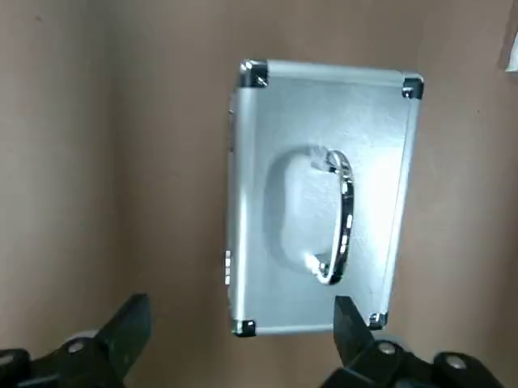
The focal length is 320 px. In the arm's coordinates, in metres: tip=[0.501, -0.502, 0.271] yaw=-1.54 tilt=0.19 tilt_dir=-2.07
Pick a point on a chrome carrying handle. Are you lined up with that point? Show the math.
Chrome carrying handle: pixel (328, 274)
Spot straight below the gripper: (224, 192)
Error right in the image ≈ 0.073 m
Error up in the image ≈ -0.029 m
Image right, in the arm's axes = (cos(yaw), sin(yaw)) = (cos(-1.54), sin(-1.54)) = (0.031, -1.000)
Image up, in the arm's axes = (-sin(yaw), cos(yaw)) = (1.000, 0.031)
Move = error right · image right + error up · image up = 0.073 · (0.031, -1.000) + (-0.029) · (1.000, 0.031) = (-0.027, -0.074) m
Target = tip + move = (0.501, -0.502) + (-0.027, -0.074) = (0.474, -0.576) m
Length of the move = √((-0.027)² + (-0.074)²) = 0.079 m
Lined up (within 0.02 m)? 0.079 ≥ 0.02, so no
